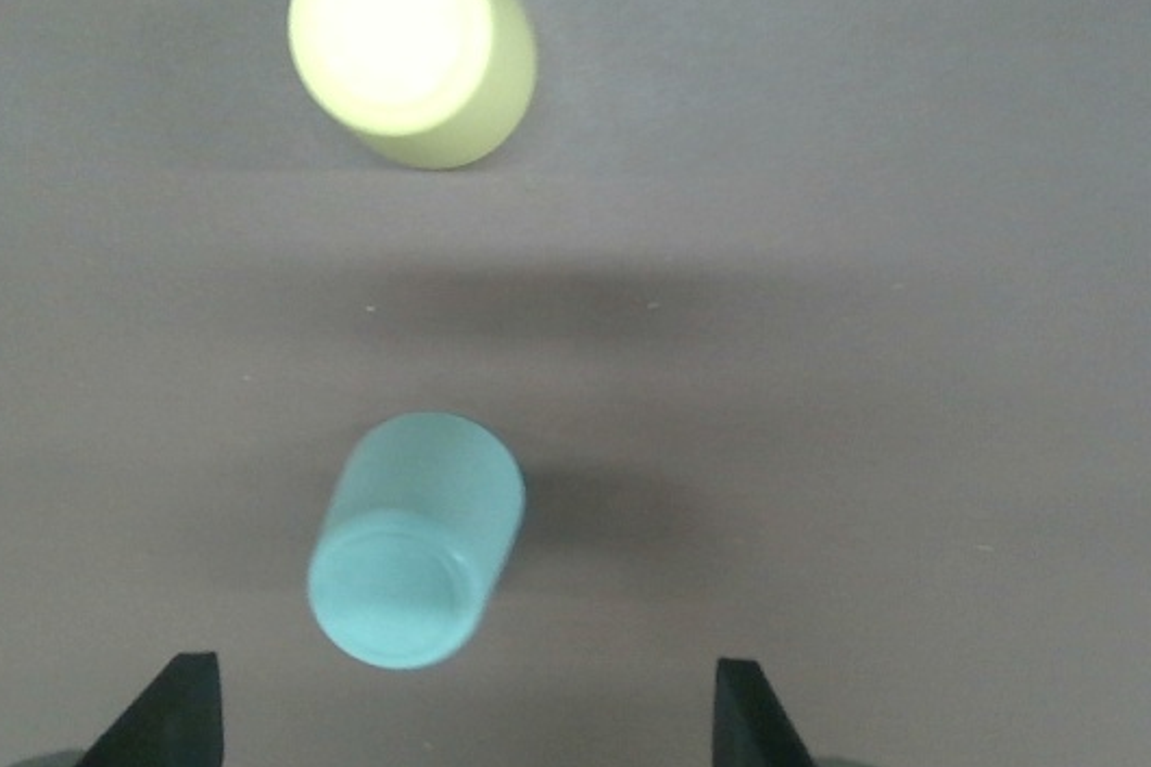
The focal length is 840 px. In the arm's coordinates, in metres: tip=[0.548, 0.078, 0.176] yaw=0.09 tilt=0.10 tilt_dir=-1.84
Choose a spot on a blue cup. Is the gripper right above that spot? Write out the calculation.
Blue cup: pixel (426, 509)
Spot straight below the gripper: (515, 427)
Gap right in the image ~ -0.025 m
Gap up in the image ~ -0.005 m
Image right, in the arm's axes = (cos(yaw), sin(yaw)) = (cos(0.09), sin(0.09)) = (0.996, 0.090)
Image up, in the arm's axes = (-sin(yaw), cos(yaw)) = (-0.090, 0.996)
Move = gap right * image right + gap up * image up = -0.025 * (0.996, 0.090) + (-0.005) * (-0.090, 0.996) = (-0.024, -0.007) m
Target = tip + move = (0.548, 0.078) + (-0.024, -0.007) = (0.524, 0.071) m
Distance to move = sqrt((-0.024)**2 + (-0.007)**2) = 0.025 m
Lined up (within 0.02 m)? 0.025 >= 0.02, so no
